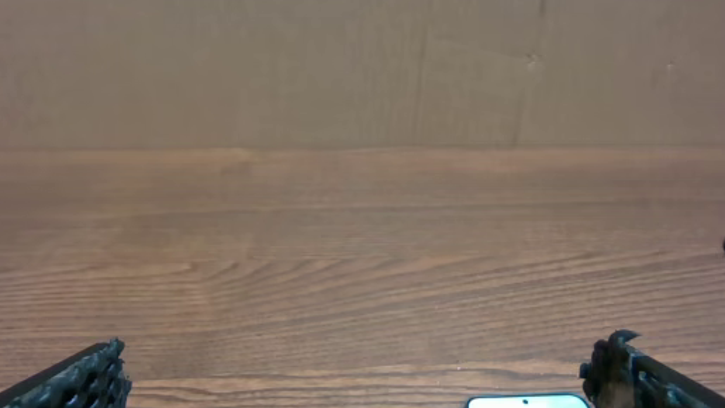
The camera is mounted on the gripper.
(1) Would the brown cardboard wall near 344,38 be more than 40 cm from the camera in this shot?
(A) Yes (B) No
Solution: A
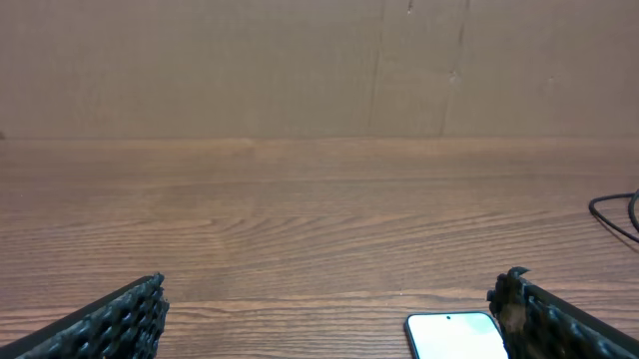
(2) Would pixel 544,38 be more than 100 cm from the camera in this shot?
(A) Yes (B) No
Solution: B
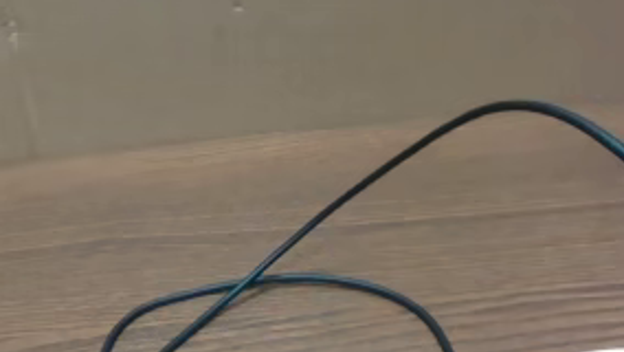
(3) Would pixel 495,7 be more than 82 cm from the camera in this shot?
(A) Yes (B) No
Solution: B
